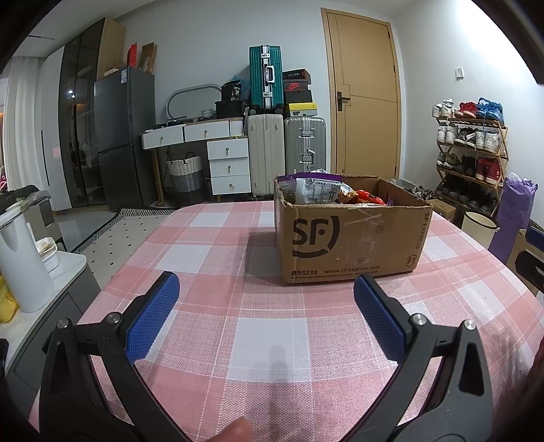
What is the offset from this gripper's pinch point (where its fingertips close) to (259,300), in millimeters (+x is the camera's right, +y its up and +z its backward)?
(-9, -82, -152)

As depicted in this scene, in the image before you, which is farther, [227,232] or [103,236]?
[103,236]

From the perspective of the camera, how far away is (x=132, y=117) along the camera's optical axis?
5.738 ft

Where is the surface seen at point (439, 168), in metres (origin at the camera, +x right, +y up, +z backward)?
(2.194, 0.627, -1.920)

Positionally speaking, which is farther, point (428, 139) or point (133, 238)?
point (428, 139)

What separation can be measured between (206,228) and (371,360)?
45.3 centimetres

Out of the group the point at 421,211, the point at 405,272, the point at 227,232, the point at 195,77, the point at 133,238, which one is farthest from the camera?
the point at 195,77

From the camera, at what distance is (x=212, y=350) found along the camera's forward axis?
202 millimetres

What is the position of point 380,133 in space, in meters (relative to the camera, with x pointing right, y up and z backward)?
(1.621, 1.203, -2.492)

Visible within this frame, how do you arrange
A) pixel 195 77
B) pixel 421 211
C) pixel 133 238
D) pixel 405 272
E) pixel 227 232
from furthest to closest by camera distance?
1. pixel 195 77
2. pixel 133 238
3. pixel 227 232
4. pixel 405 272
5. pixel 421 211

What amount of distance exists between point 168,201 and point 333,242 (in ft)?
7.981

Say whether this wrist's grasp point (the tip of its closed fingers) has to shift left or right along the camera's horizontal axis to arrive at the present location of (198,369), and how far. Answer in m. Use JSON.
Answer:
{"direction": "left", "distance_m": 0.074}

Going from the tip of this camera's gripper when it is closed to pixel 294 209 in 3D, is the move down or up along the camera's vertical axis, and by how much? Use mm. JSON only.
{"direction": "up", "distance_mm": 45}

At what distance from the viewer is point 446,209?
1.607 metres

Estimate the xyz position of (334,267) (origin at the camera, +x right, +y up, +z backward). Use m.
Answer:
(0.100, -0.073, -0.290)

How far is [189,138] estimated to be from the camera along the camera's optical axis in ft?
6.160

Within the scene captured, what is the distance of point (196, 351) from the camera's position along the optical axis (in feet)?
0.653

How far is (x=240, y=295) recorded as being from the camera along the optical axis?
0.294 m

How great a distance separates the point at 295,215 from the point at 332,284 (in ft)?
0.428

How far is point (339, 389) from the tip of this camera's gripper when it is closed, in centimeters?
15.5

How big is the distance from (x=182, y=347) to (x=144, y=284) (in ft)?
0.527

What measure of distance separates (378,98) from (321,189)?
2972 millimetres

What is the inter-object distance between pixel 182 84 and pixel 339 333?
281.2cm

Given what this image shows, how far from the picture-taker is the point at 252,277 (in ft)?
1.090

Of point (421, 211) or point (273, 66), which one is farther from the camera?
point (273, 66)

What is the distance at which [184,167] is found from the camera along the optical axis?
6.693ft

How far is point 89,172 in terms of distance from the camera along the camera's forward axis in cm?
206.1
